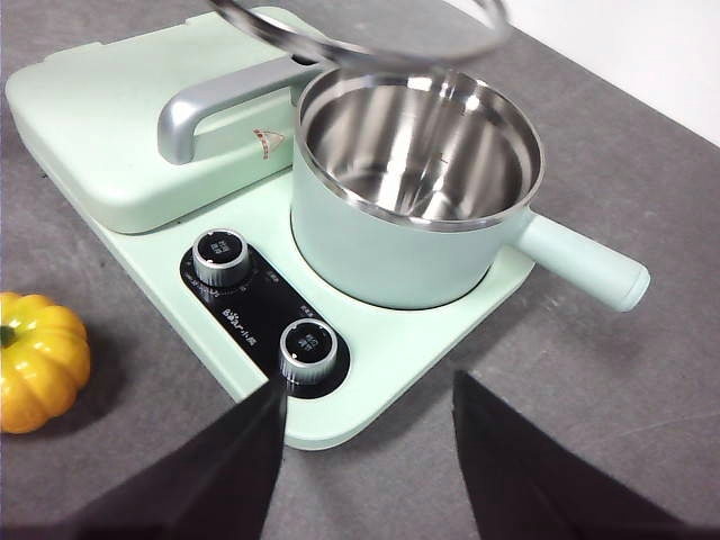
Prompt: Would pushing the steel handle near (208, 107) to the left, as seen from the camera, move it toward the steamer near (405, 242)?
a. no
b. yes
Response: a.

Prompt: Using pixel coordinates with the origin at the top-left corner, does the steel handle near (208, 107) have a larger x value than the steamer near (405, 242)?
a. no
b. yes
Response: a.

